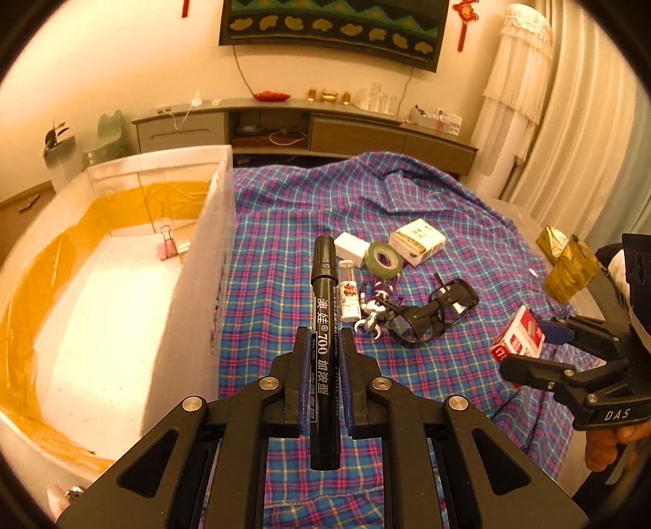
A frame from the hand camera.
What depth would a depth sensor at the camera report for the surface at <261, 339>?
21.7 cm
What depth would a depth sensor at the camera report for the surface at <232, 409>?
6.4 cm
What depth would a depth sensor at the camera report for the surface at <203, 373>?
13.8 cm
